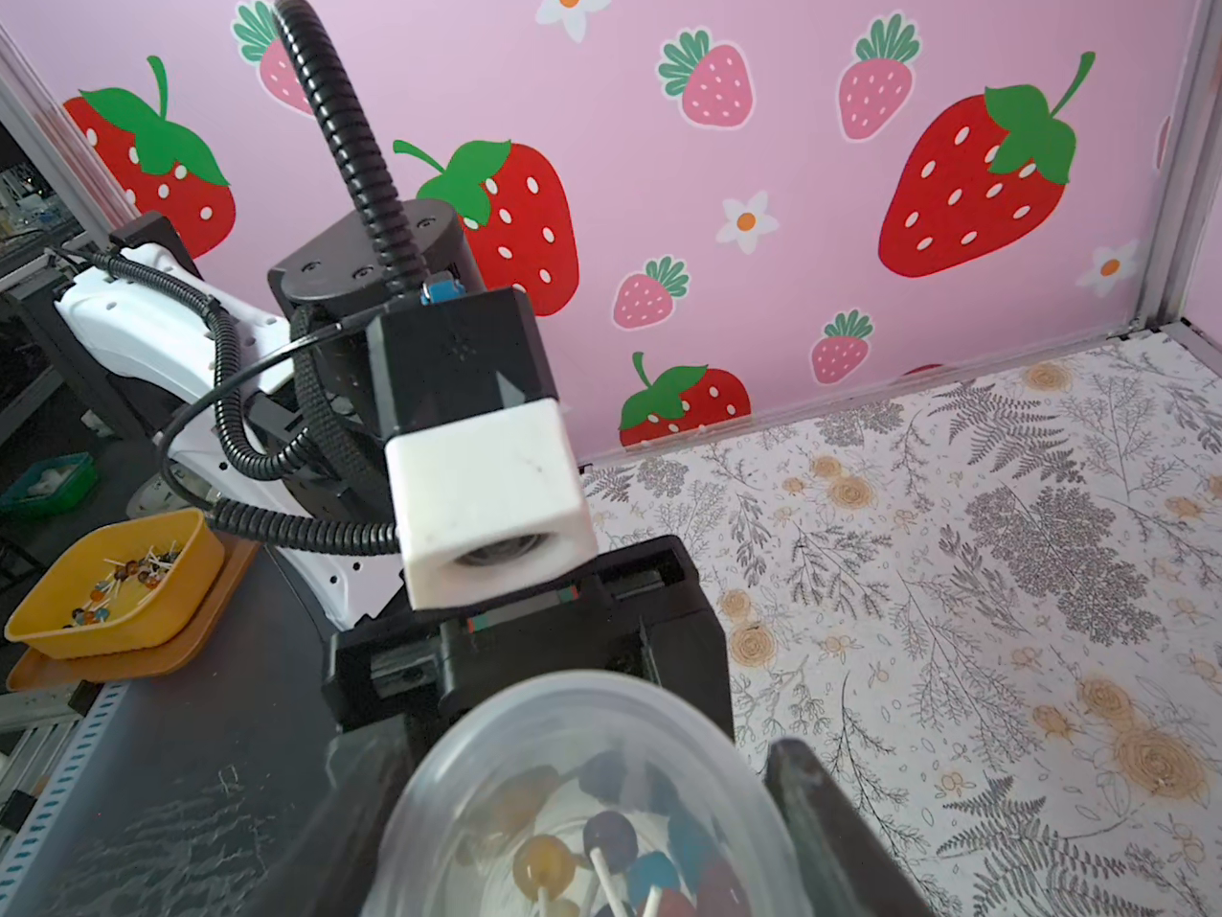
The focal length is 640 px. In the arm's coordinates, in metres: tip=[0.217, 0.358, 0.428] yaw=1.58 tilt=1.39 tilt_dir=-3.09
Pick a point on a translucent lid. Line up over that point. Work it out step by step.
Translucent lid: at (492, 799)
Going straight down, the gripper lands: below the image
Offset right in the image ≈ -0.014 m
Offset up in the image ≈ -0.002 m
Image right, in the arm's axes = (cos(yaw), sin(yaw)) = (cos(1.58), sin(1.58)) = (-0.009, 1.000)
Image up, in the arm's axes = (-sin(yaw), cos(yaw)) = (-1.000, -0.009)
Move = offset right × image right + offset up × image up = -0.014 × (-0.009, 1.000) + (-0.002) × (-1.000, -0.009) = (0.002, -0.014) m
Goal = tip + move = (0.217, 0.358) + (0.002, -0.014) = (0.219, 0.344) m
Length of the move = √(0.002² + (-0.014)²) = 0.014 m
Already lined up (within 0.02 m)? 0.014 < 0.02, so yes
